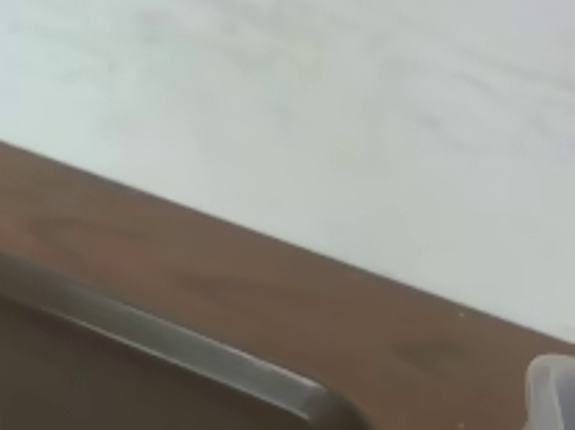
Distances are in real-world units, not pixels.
line length the spot at pixel x=376, y=262 to the spot at pixel x=65, y=298	9.6 inches
nearest to cam (the spot at pixel x=268, y=400|the spot at pixel x=20, y=23)	the spot at pixel x=268, y=400
lens-to-spot at pixel x=529, y=67 distance	22.5 inches
camera depth of the spot at pixel x=65, y=298	18.0 inches
